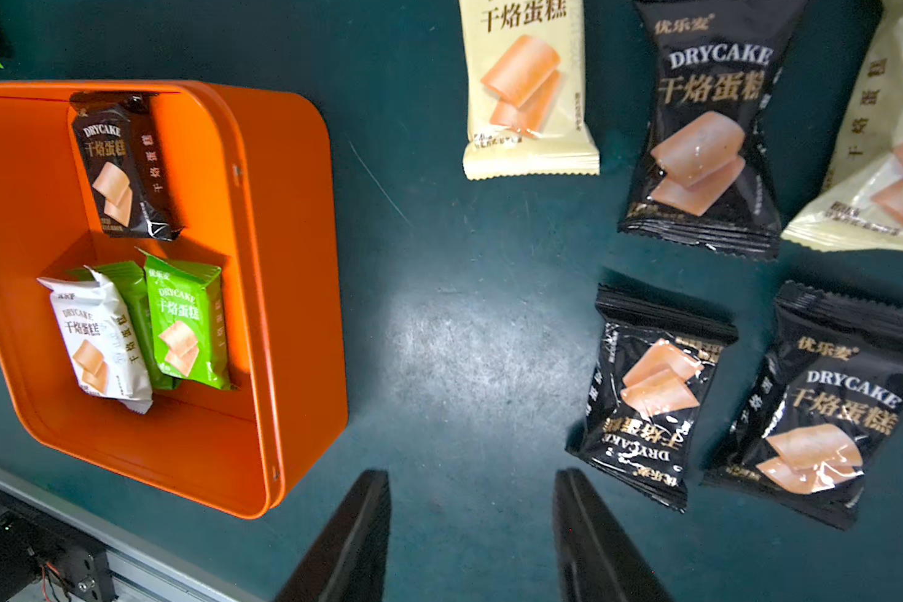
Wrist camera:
Operator: how much to nudge the hand left or right for the orange storage box at pixel x=225, y=447
Robot: left: 0.142 m
Operator: Looking at the gripper, is the black cookie packet at pixel x=856, y=355 off to its left or its right?
Robot: right
Operator: How much lateral travel brings the tool tip in line with the white packet at pixel x=89, y=309?
Robot: left: 0.217 m
Operator: distance camera the orange storage box at pixel x=225, y=447
Robot: 0.245 m
Operator: How far forward must the end effector still travel before its fingertips draw level with the black cookie packet at pixel x=856, y=355?
Robot: 0.054 m
